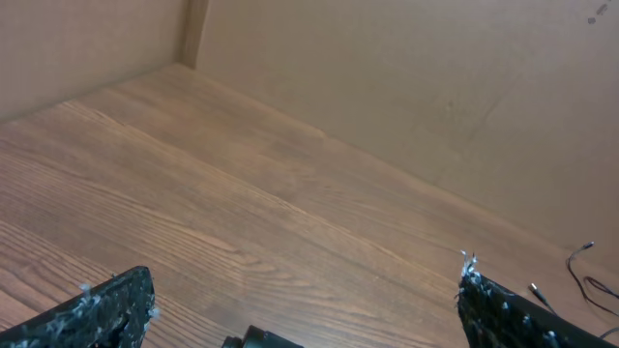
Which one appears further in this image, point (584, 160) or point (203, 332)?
point (584, 160)

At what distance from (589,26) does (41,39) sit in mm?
1093

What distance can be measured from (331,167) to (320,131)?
175mm

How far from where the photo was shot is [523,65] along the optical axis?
2.458 ft

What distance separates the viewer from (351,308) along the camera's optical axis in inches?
19.73

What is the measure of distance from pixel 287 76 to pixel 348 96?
181 millimetres

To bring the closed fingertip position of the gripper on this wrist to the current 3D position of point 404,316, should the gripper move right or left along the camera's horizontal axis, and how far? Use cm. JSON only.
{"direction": "right", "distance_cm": 16.0}

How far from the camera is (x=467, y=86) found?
2.622 ft

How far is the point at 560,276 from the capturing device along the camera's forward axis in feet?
2.646

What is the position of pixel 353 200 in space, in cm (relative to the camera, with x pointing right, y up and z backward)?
(10.0, -6.0, -73.1)

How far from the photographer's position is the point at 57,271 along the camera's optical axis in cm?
38.6

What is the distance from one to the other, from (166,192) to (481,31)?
30.45 inches

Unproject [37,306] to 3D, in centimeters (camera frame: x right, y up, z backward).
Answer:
(-30.7, -14.9, -35.0)

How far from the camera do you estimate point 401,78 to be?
826 mm

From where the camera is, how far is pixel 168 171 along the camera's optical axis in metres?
0.583

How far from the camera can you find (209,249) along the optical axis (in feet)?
1.597

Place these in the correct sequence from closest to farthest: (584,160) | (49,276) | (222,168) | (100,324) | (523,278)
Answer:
(100,324) < (49,276) < (222,168) < (523,278) < (584,160)

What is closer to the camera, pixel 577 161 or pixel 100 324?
pixel 100 324

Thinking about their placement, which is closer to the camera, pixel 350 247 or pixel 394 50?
pixel 350 247

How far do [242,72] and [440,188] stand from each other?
68.1cm

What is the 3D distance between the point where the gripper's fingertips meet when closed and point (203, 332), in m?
0.366

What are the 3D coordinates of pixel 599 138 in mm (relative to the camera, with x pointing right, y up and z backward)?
(733, 92, -789)

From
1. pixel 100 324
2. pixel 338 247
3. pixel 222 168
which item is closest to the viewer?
pixel 100 324

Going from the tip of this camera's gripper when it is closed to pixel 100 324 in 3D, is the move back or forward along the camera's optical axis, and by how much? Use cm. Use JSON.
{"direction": "back", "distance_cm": 2.3}

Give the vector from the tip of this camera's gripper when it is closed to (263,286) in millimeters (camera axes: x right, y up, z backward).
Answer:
(-70, -135, -379)

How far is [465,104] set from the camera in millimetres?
822

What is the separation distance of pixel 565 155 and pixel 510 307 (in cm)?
98.8
